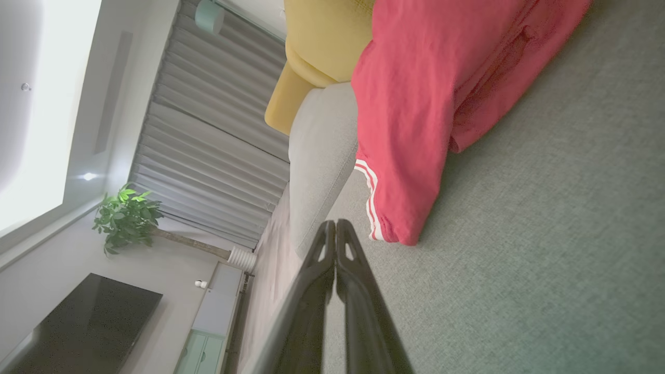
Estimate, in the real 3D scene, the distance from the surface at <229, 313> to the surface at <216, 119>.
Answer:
2.58 m.
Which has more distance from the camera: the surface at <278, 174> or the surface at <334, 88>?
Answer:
The surface at <278, 174>.
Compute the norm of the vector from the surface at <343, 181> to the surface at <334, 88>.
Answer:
0.74 m.
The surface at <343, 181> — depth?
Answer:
0.65 m.
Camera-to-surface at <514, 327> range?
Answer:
0.13 m.
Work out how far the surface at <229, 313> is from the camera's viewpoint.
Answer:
2.66 m.
